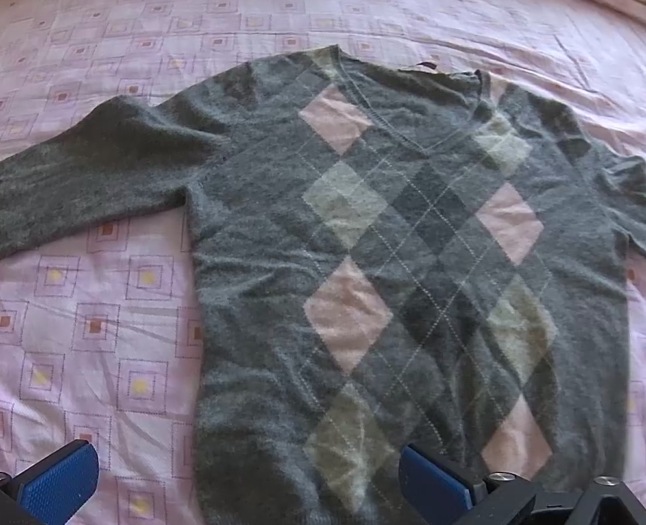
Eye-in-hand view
Out of pixel <502, 363> and pixel <290, 488>, which one is the farther away? Answer in a sentence.
Answer:
Between pixel <502, 363> and pixel <290, 488>, the one lying at greater depth is pixel <502, 363>.
which one closer to camera, pixel <36, 234> or pixel <562, 100>? Answer in a sentence.
Answer:
Between pixel <36, 234> and pixel <562, 100>, the one more in the foreground is pixel <36, 234>.
Give the depth of pixel <191, 275> relative to the camera. Answer in a sentence.
Answer:
Pixel <191, 275> sits 35.8 cm from the camera.
Distance of pixel <8, 80> relative to pixel <36, 234>? Answer in a sentence.
Answer:
Pixel <36, 234> and pixel <8, 80> are 25.3 cm apart.
How far is pixel <594, 124> from where the picture was taken? Answer in a sentence.
Answer:
The range from the camera to pixel <594, 124> is 50.4 cm.
Does pixel <8, 80> lie beyond 30 cm of the camera? True or false?
Answer:
true
How far apart, point to point, are pixel <191, 275> and pixel <290, 488>? Answer in a sentence.
Answer:
The actual distance between pixel <191, 275> and pixel <290, 488> is close to 17.3 cm.
